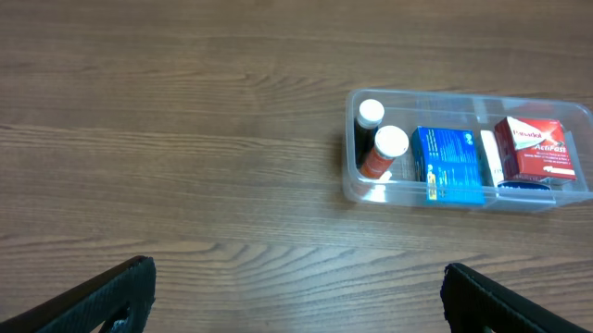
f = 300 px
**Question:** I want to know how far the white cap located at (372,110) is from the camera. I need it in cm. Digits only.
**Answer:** 34.9

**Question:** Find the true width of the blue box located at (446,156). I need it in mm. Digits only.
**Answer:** 84

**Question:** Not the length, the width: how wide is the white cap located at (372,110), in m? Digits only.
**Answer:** 0.026

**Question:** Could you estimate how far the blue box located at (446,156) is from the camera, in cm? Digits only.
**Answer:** 41.9

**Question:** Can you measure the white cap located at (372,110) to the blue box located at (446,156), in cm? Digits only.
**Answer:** 14.9

